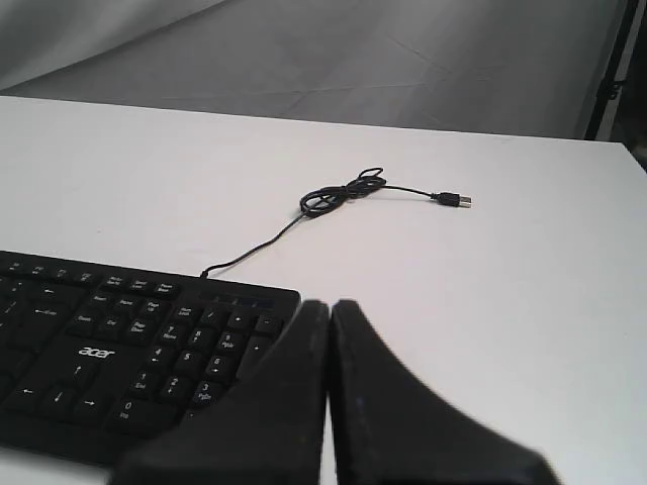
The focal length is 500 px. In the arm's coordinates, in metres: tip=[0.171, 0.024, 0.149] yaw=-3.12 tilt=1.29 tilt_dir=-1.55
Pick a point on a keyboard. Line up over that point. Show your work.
Keyboard: pixel (130, 354)
Spot straight below the gripper: below the picture
Gap right in the picture ≈ -0.115 m
Gap up in the picture ≈ 0.123 m
Picture right, in the arm's axes = (cos(yaw), sin(yaw)) = (cos(-3.12), sin(-3.12)) = (-1.000, -0.022)
Picture up, in the arm's axes = (-sin(yaw), cos(yaw)) = (0.022, -1.000)
Move = gap right * picture right + gap up * picture up = -0.115 * (-1.000, -0.022) + 0.123 * (0.022, -1.000) = (0.118, -0.120) m
New position = tip + move = (0.171, 0.024) + (0.118, -0.120) = (0.289, -0.096) m
Distance to move = sqrt(0.118^2 + (-0.120)^2) = 0.168 m
Lined up before the move (within 0.02 m)? 0.168 >= 0.02, so no
